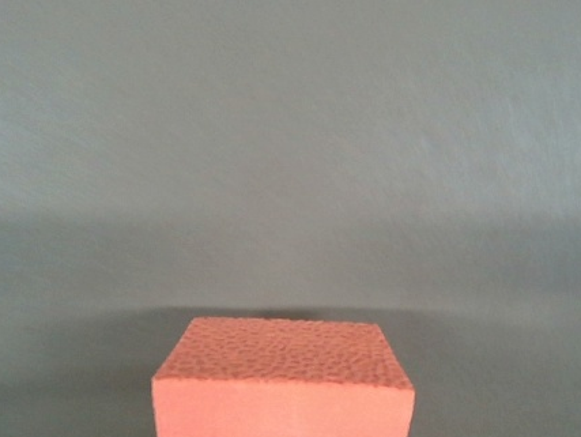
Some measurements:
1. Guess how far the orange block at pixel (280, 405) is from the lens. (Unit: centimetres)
Around 11.3 centimetres
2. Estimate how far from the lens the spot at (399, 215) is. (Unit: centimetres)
Around 21.0 centimetres
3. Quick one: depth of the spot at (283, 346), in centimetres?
Around 13.9 centimetres
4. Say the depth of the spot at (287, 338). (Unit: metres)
Around 0.147 metres
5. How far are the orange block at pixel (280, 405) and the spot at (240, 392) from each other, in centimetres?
Around 0.9 centimetres
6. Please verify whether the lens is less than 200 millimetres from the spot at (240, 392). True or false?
True
